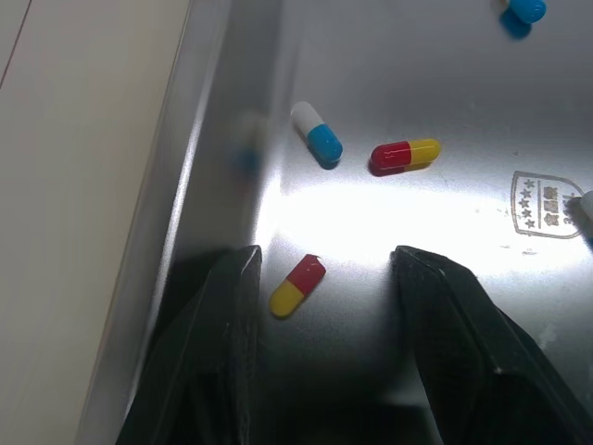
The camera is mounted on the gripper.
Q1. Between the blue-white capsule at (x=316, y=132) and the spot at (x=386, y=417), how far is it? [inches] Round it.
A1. 3

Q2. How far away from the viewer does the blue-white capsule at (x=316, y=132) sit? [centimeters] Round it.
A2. 11

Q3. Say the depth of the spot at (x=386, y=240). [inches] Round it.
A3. 4

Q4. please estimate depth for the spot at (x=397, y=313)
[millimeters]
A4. 98

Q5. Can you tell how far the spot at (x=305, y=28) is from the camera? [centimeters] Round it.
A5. 12

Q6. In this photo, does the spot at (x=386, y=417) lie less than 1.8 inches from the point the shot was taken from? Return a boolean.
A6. False

